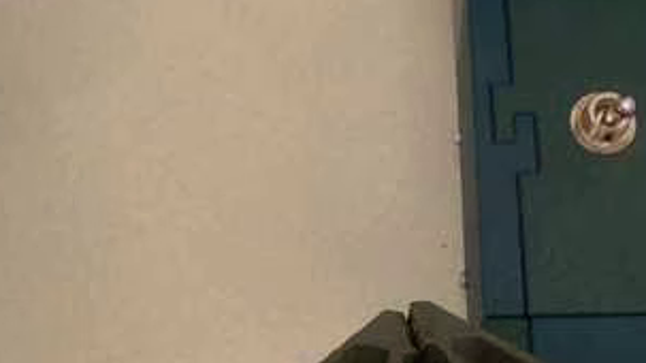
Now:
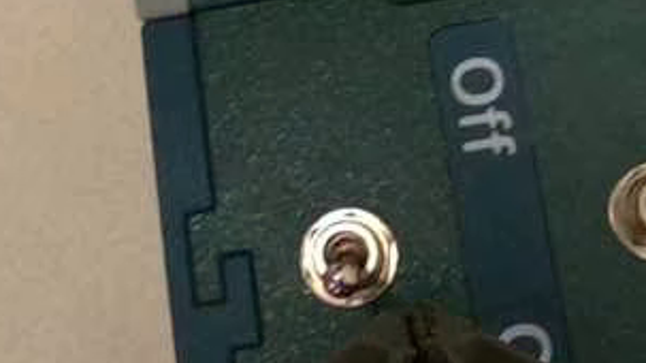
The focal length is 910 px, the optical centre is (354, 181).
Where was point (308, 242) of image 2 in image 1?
[575, 111]
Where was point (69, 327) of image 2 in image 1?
[306, 227]
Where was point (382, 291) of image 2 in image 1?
[625, 147]
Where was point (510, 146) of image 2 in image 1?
out of view
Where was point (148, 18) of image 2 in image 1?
out of view
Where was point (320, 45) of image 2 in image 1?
out of view
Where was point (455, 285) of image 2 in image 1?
out of view
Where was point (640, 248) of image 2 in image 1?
out of view
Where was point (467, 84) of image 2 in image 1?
out of view
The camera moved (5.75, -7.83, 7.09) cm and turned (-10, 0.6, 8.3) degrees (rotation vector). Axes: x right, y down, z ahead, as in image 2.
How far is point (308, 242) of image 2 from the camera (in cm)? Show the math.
Match in image 1: (575, 111)
Lens distortion: small
Corrected for the turn = (575, 111) rotated by (10, -0.6, -8.3) degrees = (547, -84)
Parallax in y = -84 - 242 = -326 px
Pixels from centre = -84 - 181 = -265 px
Depth = (focal length * move down - pixels from centre * move ahead) / parallax = (910 * (-7.83) - (-265) * 7.09) / (-326) = (-7125.3 - (-1878.85)) / (-326) = -5246.45 / (-326) = 16.1 cm
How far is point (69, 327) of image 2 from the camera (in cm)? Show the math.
Match in image 1: (306, 227)
Lens distortion: small
Corrected for the turn = (306, 227) rotated by (10, -0.6, -8.3) degrees = (292, 75)
Parallax in y = 75 - 327 = -252 px
Pixels from centre = 75 - 181 = -106 px
Depth = (focal length * move down - pixels from centre * move ahead) / parallax = (910 * (-7.83) - (-106) * 7.09) / (-252) = (-7125.3 - (-751.54)) / (-252) = -6373.76 / (-252) = 25.3 cm
